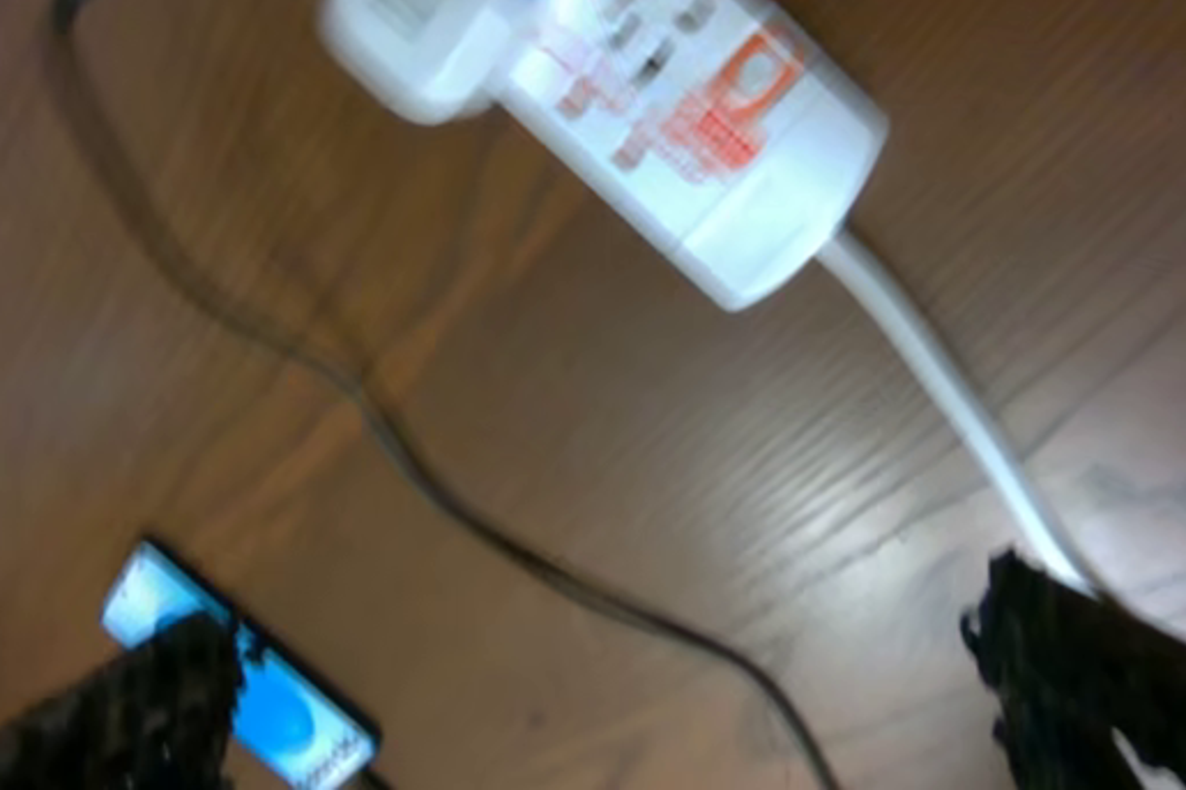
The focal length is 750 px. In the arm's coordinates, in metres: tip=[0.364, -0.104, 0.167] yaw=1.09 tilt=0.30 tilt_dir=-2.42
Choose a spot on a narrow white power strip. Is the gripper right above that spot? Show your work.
Narrow white power strip: at (641, 56)
Going straight down, the gripper lands at: (722, 317)
Error right in the picture ≈ -0.025 m
Error up in the picture ≈ 0.082 m
Picture right, in the arm's axes = (cos(yaw), sin(yaw)) = (cos(1.09), sin(1.09)) = (0.462, 0.887)
Picture up, in the arm's axes = (-sin(yaw), cos(yaw)) = (-0.887, 0.462)
Move = error right · picture right + error up · picture up = -0.025 · (0.462, 0.887) + 0.082 · (-0.887, 0.462) = (-0.084, 0.016) m
New position = tip + move = (0.364, -0.104) + (-0.084, 0.016) = (0.280, -0.088) m
Length of the move = √((-0.084)² + 0.016²) = 0.086 m
Lined up (within 0.02 m)? 0.086 ≥ 0.02, so no
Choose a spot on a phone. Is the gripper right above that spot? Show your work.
Phone: at (309, 733)
Going straight down, the gripper lands at: (722, 317)
Error right in the picture ≈ -0.195 m
Error up in the picture ≈ -0.238 m
Picture right, in the arm's axes = (cos(yaw), sin(yaw)) = (cos(1.09), sin(1.09)) = (0.462, 0.887)
Picture up, in the arm's axes = (-sin(yaw), cos(yaw)) = (-0.887, 0.462)
Move = error right · picture right + error up · picture up = -0.195 · (0.462, 0.887) + (-0.238) · (-0.887, 0.462) = (0.121, -0.283) m
New position = tip + move = (0.364, -0.104) + (0.121, -0.283) = (0.485, -0.387) m
Length of the move = √(0.121² + (-0.283)²) = 0.308 m
Lined up (within 0.02 m)? 0.308 ≥ 0.02, so no
